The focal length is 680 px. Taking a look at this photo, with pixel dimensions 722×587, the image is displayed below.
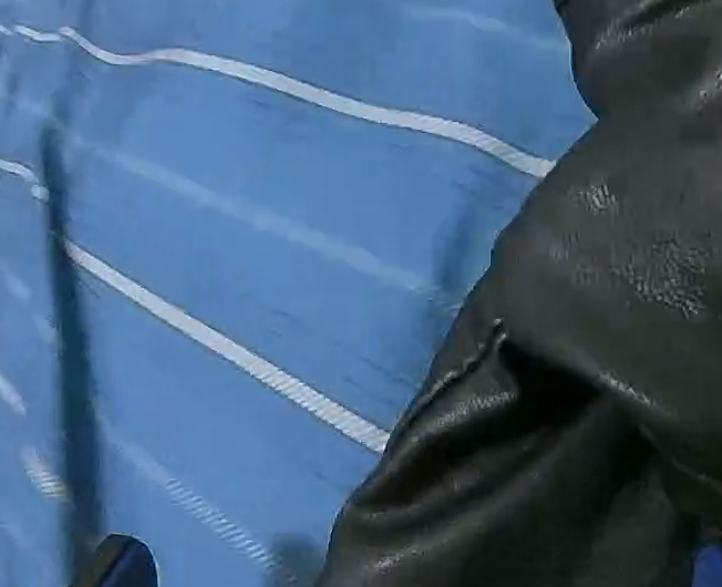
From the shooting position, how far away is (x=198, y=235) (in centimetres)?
18.5

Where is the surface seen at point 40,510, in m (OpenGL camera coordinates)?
(-0.100, -0.065, -0.187)

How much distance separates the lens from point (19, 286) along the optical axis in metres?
0.229

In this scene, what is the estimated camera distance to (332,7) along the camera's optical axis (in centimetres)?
18.9

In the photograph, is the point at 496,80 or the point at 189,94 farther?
the point at 189,94

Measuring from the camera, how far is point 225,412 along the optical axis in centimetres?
16.0

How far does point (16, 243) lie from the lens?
0.241 m

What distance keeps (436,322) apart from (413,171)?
0.037 m

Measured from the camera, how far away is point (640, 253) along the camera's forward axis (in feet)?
0.275

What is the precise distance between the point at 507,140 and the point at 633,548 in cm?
8.8

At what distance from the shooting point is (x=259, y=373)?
15.7 centimetres

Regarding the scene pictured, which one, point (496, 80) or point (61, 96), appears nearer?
point (496, 80)

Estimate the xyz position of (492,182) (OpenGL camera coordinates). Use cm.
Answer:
(2.7, 2.3, -14.1)

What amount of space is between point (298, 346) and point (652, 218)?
3.57 inches

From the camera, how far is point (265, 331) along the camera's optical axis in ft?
0.526

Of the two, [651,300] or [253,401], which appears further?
[253,401]

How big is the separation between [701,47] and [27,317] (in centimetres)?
21.8

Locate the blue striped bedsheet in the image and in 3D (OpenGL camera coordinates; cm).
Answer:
(192,145), at (-5.1, 4.5, -20.1)
